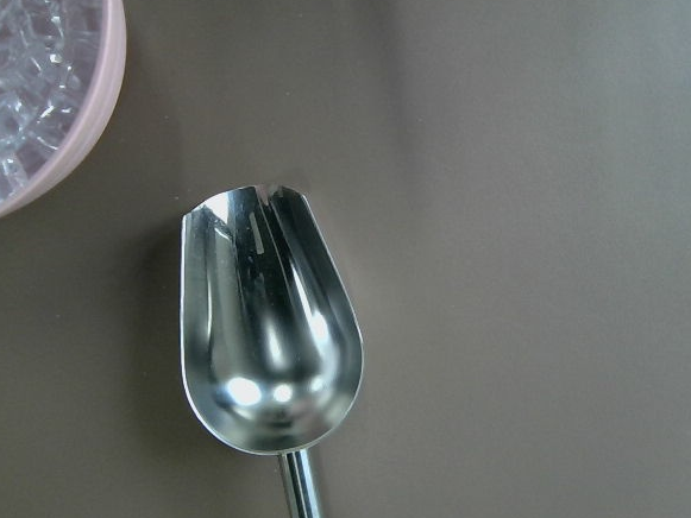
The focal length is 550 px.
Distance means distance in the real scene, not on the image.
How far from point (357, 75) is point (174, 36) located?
0.358ft

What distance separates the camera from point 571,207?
33.9cm

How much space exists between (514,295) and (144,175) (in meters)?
0.236

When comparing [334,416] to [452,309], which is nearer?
[334,416]

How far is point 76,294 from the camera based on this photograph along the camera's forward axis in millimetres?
330

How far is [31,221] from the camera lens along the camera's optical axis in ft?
1.069

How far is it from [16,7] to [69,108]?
0.211 ft

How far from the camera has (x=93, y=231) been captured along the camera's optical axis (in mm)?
328

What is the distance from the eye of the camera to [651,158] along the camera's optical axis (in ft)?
1.112

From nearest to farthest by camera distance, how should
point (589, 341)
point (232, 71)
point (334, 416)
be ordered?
point (334, 416) < point (232, 71) < point (589, 341)

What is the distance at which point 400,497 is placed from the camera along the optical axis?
34.9 cm

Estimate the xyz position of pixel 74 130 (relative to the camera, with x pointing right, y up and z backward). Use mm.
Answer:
(-112, 53, -228)

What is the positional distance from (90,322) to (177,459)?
0.324 ft

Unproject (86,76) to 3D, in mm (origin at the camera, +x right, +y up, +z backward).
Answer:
(-122, 86, -260)

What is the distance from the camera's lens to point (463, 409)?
34.7 centimetres

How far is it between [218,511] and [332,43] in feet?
0.967

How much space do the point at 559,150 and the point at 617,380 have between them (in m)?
0.151

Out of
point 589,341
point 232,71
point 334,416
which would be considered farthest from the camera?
point 589,341

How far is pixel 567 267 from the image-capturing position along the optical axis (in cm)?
34.2

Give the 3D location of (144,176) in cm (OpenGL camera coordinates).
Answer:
(-11.9, 4.9, -32.7)

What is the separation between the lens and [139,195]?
32.8 centimetres

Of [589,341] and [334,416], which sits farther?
[589,341]
